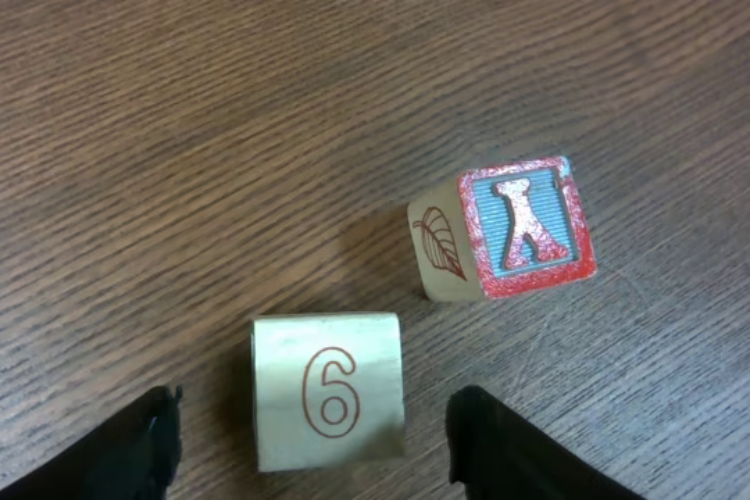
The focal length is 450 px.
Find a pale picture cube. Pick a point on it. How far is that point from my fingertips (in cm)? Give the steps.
Where the fingertips would meet: pixel (318, 410), depth ≈ 9.5 cm
Pale picture cube: pixel (328, 388), depth ≈ 9.1 cm
Ahead = object depth − fingertip depth = 9.1 − 9.5 = -0.4 cm
Right of the fingertips ≈ 0.2 cm
Down from the fingertips ≈ -0.6 cm
Total distance = √(ahead² + right² + down²) = √((-0.4)² + 0.2² + (-0.6)²) = 0.7 cm
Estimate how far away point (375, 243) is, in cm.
12.8
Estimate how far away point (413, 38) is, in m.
0.139
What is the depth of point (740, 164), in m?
0.155
